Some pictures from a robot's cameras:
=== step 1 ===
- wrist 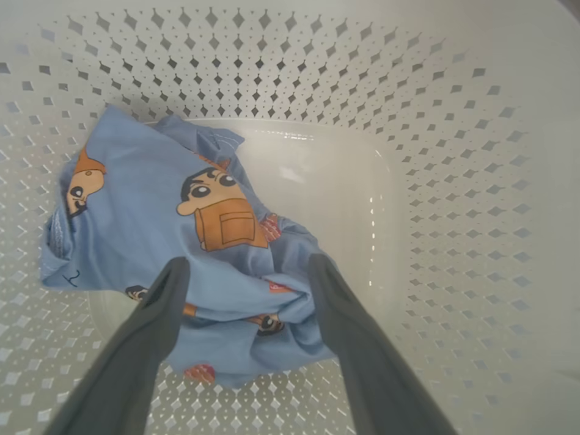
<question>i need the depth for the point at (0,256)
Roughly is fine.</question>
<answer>The picture puts the point at (0,256) at a depth of 12 cm.</answer>
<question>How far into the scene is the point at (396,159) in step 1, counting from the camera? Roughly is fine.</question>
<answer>The distance between the lens and the point at (396,159) in step 1 is 19 cm.</answer>
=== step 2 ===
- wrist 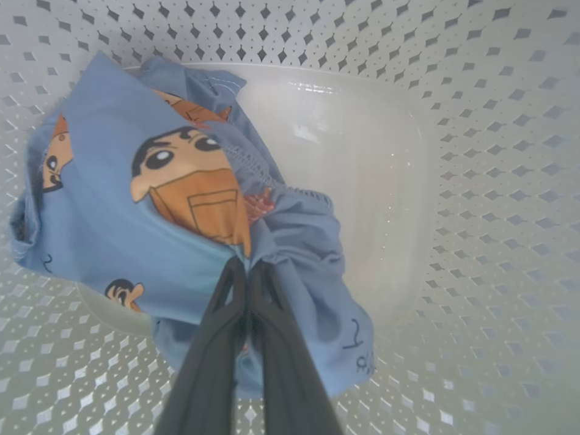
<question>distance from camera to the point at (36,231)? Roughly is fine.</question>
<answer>Seen from the camera, the point at (36,231) lies at a depth of 12 cm.</answer>
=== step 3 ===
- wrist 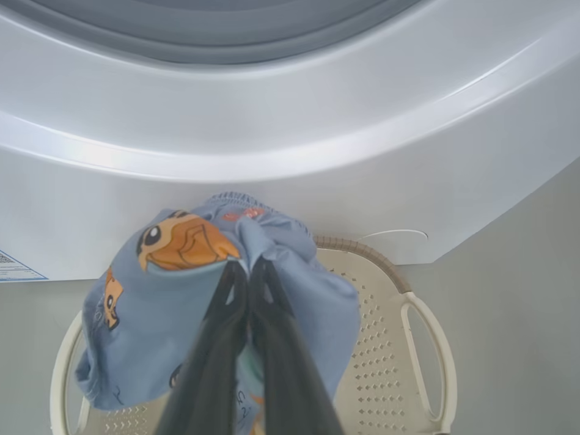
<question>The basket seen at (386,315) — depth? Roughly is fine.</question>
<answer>Measured from the camera, the basket seen at (386,315) is 29 cm away.</answer>
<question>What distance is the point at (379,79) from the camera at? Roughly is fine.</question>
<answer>Along the camera's viewing axis, the point at (379,79) is 16 cm out.</answer>
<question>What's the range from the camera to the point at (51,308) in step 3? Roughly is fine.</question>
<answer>The point at (51,308) in step 3 appears at a camera distance of 31 cm.</answer>
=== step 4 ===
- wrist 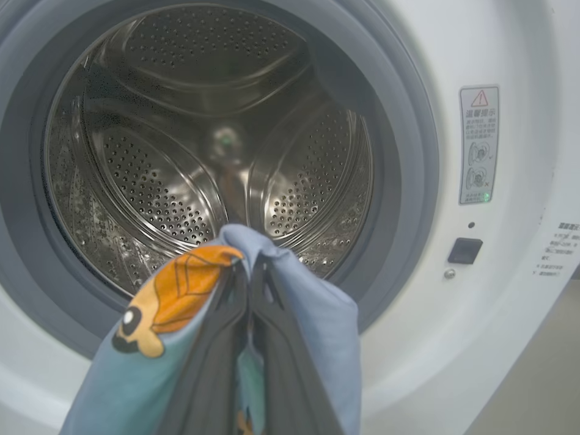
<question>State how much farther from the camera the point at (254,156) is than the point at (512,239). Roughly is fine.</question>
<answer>Depth-wise, the point at (254,156) exceeds the point at (512,239) by 22 cm.</answer>
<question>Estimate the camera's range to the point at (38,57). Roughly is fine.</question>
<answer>The picture puts the point at (38,57) at a depth of 13 cm.</answer>
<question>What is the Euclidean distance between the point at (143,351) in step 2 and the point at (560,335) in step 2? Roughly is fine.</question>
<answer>From the point at (143,351) in step 2 to the point at (560,335) in step 2 it is 20 cm.</answer>
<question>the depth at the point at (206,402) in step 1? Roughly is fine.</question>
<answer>In camera coordinates, the point at (206,402) in step 1 has a depth of 18 cm.</answer>
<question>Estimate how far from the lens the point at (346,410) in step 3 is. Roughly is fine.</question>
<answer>Seen from the camera, the point at (346,410) in step 3 lies at a depth of 31 cm.</answer>
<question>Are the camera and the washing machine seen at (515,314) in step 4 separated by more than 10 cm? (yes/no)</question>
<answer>yes</answer>
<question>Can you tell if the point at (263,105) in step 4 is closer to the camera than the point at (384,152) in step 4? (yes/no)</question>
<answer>no</answer>
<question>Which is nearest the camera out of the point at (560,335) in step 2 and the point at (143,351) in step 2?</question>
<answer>Comparing how far the point at (560,335) in step 2 and the point at (143,351) in step 2 are from the camera, the nearer is the point at (560,335) in step 2.</answer>
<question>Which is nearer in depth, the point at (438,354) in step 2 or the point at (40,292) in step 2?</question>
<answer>Depth-wise, of the point at (438,354) in step 2 and the point at (40,292) in step 2, the nearer is the point at (40,292) in step 2.</answer>
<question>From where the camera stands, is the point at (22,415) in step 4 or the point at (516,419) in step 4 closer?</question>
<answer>Of the point at (516,419) in step 4 and the point at (22,415) in step 4, the one nearer the lens is the point at (22,415) in step 4.</answer>
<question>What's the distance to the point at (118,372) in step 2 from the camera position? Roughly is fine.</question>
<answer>The estimated depth of the point at (118,372) in step 2 from the camera is 16 cm.</answer>
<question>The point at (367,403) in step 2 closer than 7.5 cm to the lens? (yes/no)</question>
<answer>no</answer>
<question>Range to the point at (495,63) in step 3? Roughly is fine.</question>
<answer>By my estimate, the point at (495,63) in step 3 is 16 cm from the camera.</answer>
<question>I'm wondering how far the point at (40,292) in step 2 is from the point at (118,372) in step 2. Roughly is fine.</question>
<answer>The 3D distance between the point at (118,372) in step 2 and the point at (40,292) in step 2 comes to 6 cm.</answer>
